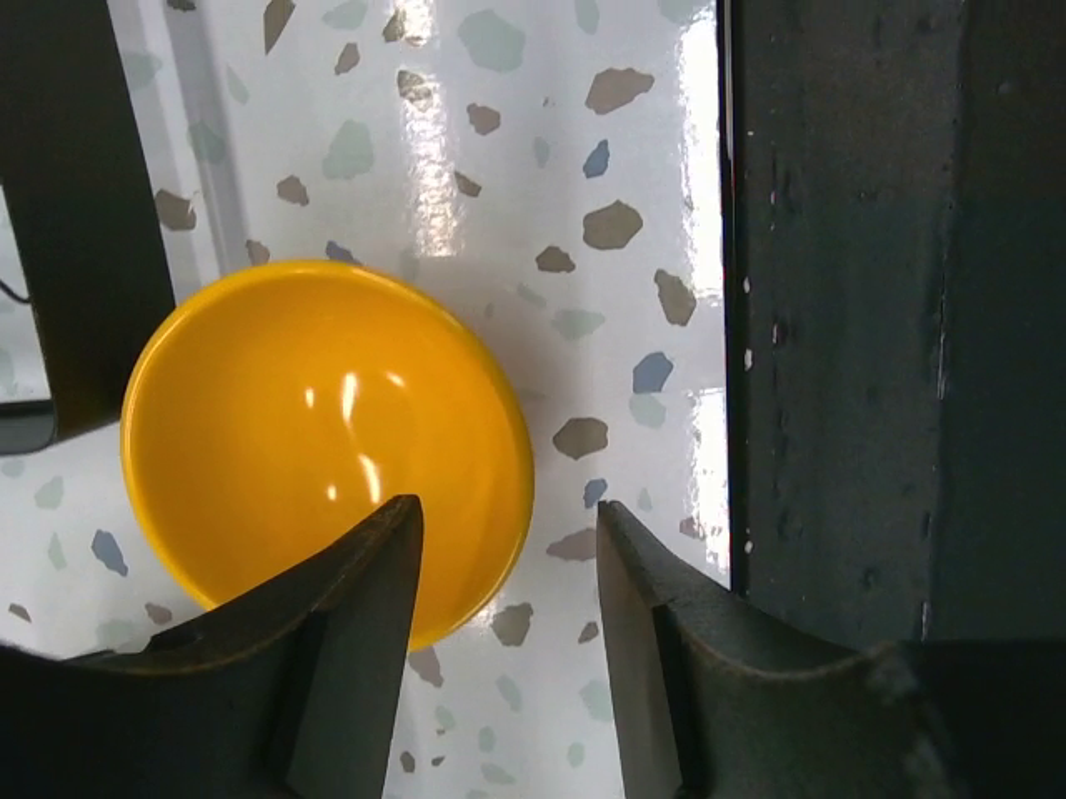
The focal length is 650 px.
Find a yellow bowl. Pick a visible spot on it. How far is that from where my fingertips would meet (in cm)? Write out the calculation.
Where the fingertips would meet: at (507, 512), depth ≈ 14.8 cm
Yellow bowl: at (308, 392), depth ≈ 20.4 cm
Forward = object depth - fingertip depth = 20.4 - 14.8 = 5.6 cm
Right of the fingertips ≈ -6.6 cm
Down from the fingertips ≈ -2.8 cm
Total distance = √(forward² + right² + down²) = √(5.6² + (-6.6)² + (-2.8)²) = 9.1 cm
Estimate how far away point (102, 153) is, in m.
0.17
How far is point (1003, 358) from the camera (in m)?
0.20
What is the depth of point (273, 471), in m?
0.20
